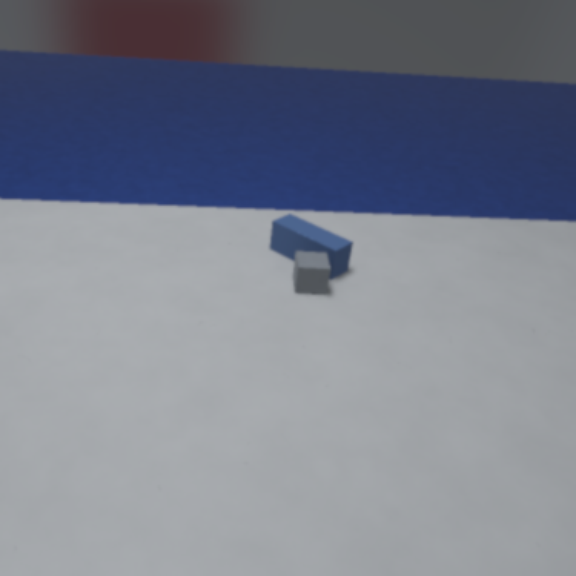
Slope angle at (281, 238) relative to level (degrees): 90°
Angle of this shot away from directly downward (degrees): 58°
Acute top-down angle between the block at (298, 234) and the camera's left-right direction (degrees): 40°
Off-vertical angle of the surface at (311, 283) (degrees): 0°
